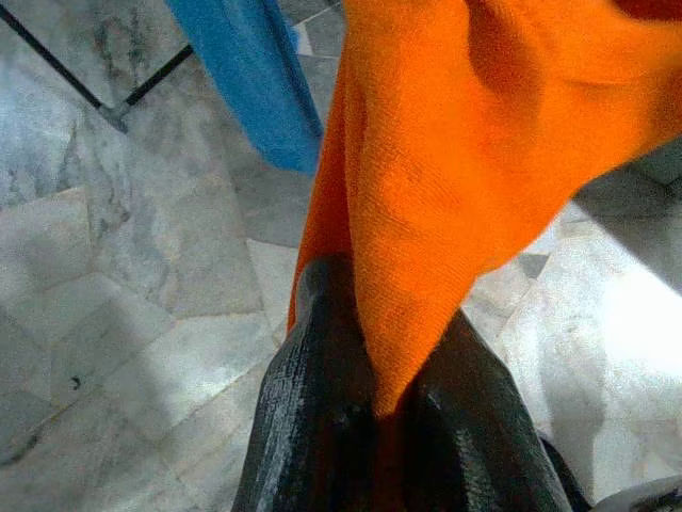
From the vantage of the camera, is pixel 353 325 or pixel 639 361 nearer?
pixel 353 325

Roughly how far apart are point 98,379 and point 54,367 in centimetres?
8.7

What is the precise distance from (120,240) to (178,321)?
202 millimetres

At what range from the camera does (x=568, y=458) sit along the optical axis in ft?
2.080

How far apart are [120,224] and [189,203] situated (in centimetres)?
13.5

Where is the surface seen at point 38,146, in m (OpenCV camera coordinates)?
(-0.629, -0.226, 0.882)

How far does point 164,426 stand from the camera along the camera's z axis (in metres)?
0.688

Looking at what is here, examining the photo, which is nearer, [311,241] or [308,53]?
[311,241]

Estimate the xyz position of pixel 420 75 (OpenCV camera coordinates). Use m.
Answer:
(0.011, -0.025, 0.060)

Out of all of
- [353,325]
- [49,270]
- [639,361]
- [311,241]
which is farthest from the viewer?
[49,270]

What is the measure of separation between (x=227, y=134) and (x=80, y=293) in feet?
1.312

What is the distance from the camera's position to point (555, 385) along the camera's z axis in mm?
664

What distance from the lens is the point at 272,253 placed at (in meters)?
0.766

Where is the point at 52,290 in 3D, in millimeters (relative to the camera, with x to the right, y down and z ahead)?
(-533, 62, 784)

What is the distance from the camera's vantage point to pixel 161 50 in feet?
3.018

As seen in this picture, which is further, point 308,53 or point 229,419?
point 308,53

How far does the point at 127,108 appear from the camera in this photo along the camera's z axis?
0.882m

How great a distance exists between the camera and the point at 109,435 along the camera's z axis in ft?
2.271

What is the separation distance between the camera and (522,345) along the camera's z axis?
2.251 feet

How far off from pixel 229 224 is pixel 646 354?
0.722 meters

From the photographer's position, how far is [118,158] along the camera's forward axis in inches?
33.69

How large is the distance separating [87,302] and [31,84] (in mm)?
530

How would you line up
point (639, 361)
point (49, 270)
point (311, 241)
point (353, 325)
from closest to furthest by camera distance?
point (353, 325) → point (311, 241) → point (639, 361) → point (49, 270)
